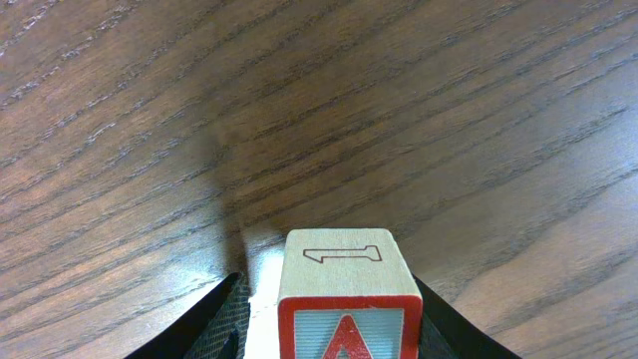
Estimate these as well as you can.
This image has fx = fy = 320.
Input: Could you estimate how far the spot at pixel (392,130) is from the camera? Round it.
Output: About 8 cm
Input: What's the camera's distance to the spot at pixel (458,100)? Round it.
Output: About 8 cm
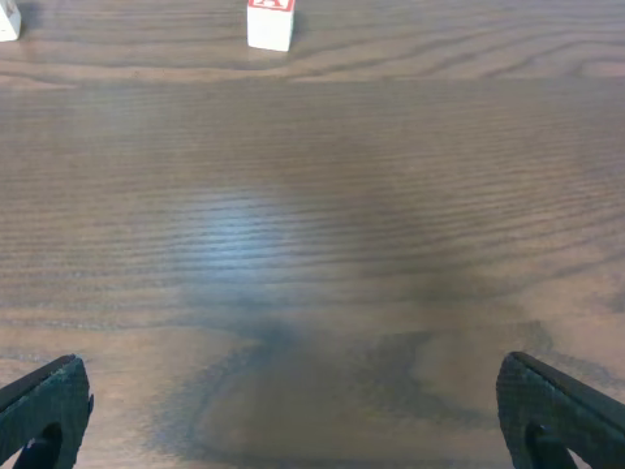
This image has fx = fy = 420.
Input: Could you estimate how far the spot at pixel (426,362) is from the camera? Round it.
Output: About 20 cm
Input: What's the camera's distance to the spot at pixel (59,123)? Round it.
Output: About 25 cm
